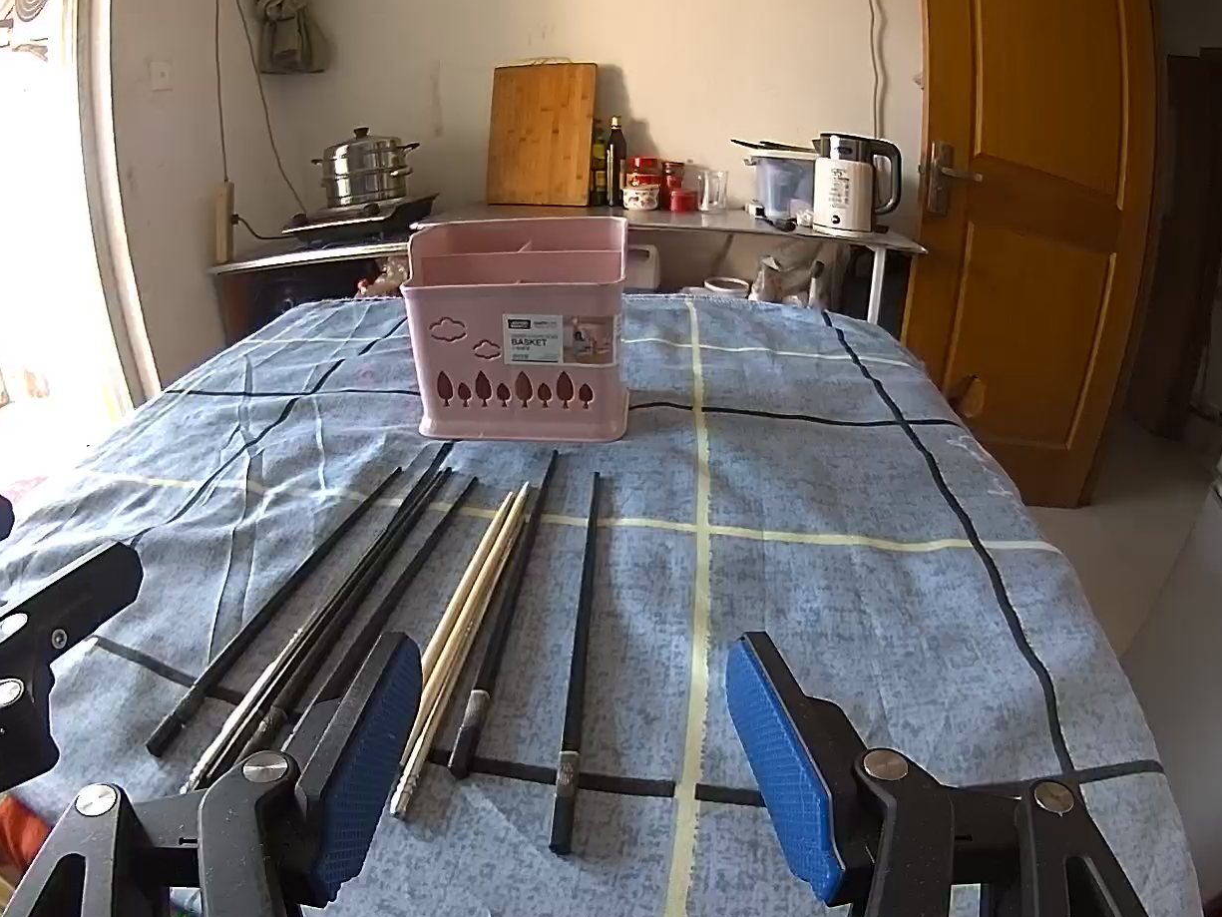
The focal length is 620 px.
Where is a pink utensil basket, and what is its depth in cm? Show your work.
Position in the image: (515, 308)
Edge pixels: (409, 330), (621, 329)
Size in pixels = √((621 - 409)² + (330 - 329)²) = 212 px
True size ≈ 14.1 cm
Depth = focal length × true size / size in pixels = 620 × 14.1 / 212 = 41.2 cm
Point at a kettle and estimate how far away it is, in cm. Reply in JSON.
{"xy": [848, 183], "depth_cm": 112.6}
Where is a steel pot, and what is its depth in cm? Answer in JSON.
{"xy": [365, 169], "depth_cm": 141.3}
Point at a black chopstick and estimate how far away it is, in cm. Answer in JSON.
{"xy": [587, 575], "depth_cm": 29.2}
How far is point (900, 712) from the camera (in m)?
0.209
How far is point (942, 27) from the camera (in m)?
0.931
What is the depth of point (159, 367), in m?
1.349
